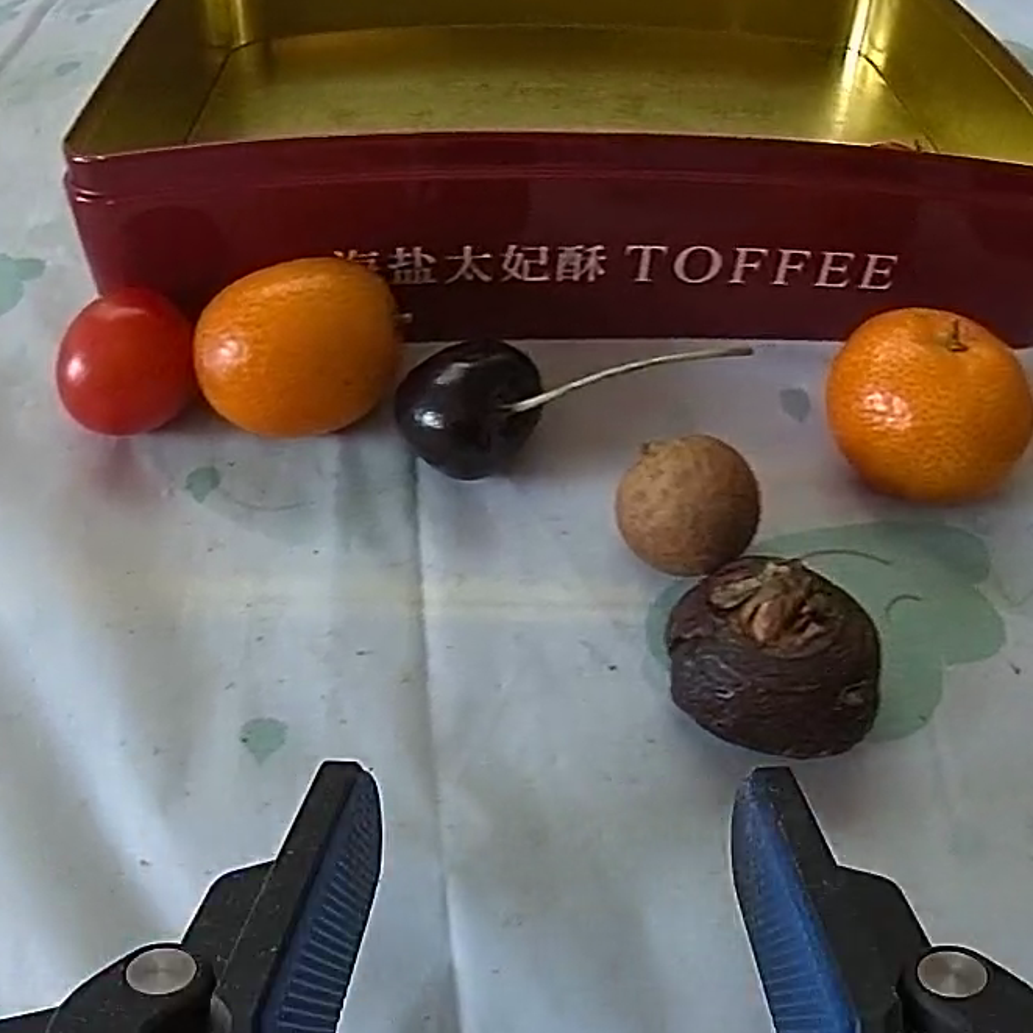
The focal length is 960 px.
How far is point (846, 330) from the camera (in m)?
0.211
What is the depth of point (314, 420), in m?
0.175
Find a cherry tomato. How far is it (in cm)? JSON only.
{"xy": [125, 351], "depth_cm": 17.1}
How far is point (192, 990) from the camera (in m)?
0.072
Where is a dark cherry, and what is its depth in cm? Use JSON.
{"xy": [464, 408], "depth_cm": 16.9}
